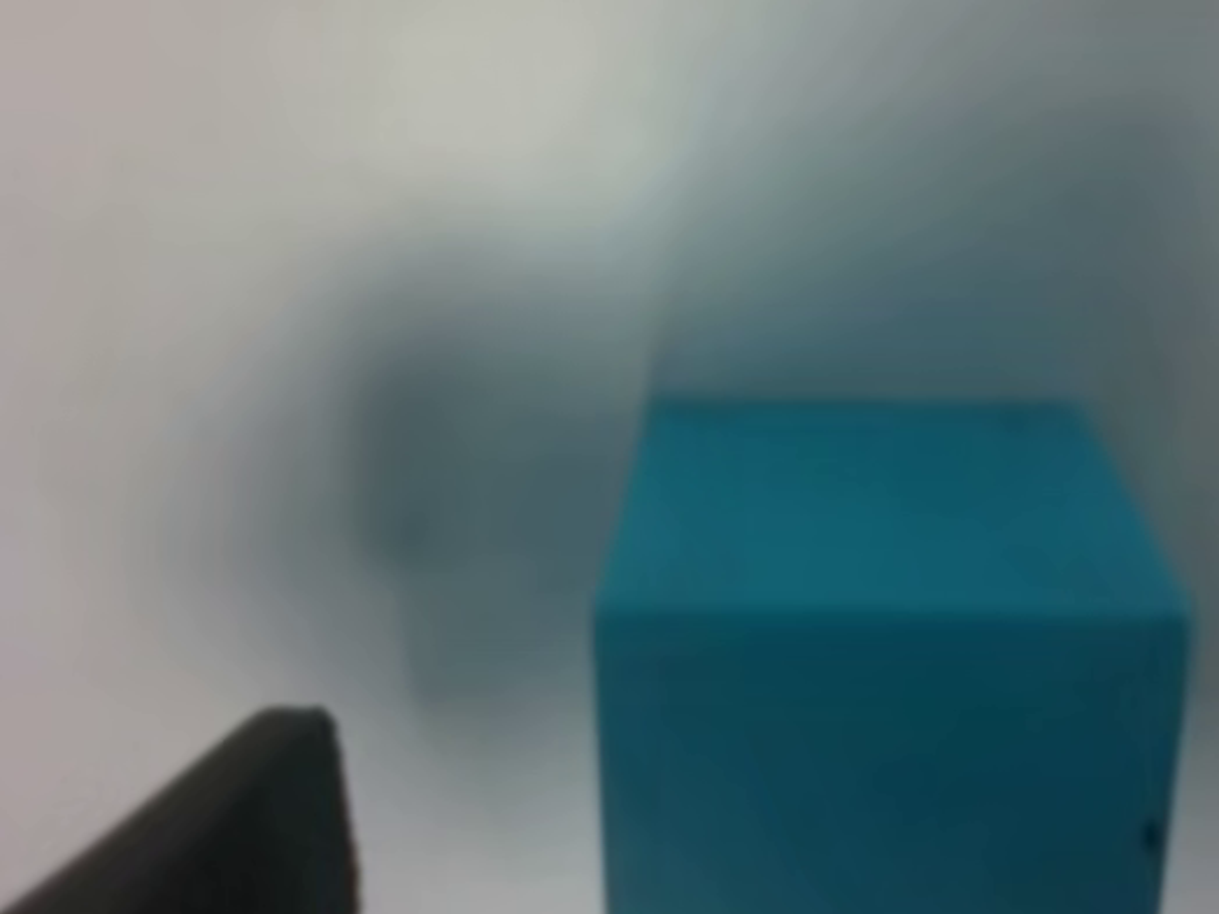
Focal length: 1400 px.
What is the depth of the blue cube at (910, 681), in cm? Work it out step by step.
True size ~ 4.0 cm
Edge pixels: (596, 681), (1185, 681)
Size in the image = 1185 - 596 = 589 px
Depth = focal length * true size / size in the image = 1400 * 4.0 / 589 = 9.5 cm
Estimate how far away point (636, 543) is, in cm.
10.2
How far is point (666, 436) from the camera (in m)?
0.12
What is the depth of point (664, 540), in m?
0.10
